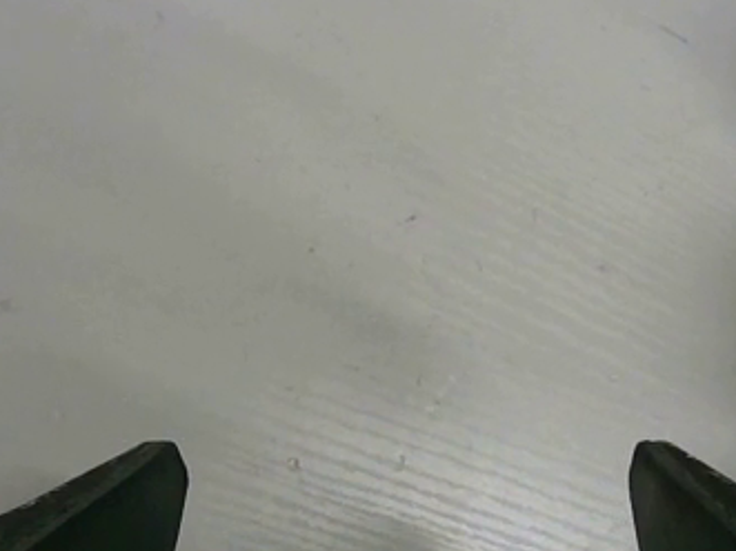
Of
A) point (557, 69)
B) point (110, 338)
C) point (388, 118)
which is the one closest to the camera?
point (110, 338)

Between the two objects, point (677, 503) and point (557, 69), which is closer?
point (677, 503)

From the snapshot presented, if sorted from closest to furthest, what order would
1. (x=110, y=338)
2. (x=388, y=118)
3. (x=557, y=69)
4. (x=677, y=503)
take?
(x=677, y=503) → (x=110, y=338) → (x=388, y=118) → (x=557, y=69)

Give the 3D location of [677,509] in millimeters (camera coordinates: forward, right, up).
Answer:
(115, 43, -32)

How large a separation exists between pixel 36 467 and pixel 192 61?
101 mm

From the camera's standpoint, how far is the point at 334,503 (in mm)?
186

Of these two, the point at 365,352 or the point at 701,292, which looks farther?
the point at 701,292

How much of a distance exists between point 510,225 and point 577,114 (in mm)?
44

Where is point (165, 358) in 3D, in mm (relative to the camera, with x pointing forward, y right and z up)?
(187, -43, -18)

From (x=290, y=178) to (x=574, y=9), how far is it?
10.8cm

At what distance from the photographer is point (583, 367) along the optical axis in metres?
0.217

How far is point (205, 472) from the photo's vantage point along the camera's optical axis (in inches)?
7.12

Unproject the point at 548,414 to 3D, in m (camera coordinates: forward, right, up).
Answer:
(0.209, 0.045, -0.034)

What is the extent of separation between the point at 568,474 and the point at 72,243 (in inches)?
4.93

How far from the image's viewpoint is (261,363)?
19.3 cm

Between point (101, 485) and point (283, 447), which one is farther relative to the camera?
point (283, 447)

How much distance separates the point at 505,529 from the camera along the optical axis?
195mm

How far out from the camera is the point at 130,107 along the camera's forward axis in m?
0.206

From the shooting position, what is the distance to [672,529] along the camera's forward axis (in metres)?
0.118

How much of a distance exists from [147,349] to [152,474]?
54 mm

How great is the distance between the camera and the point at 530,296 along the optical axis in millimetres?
220

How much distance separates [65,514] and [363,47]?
0.513ft

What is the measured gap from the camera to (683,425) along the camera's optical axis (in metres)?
0.220
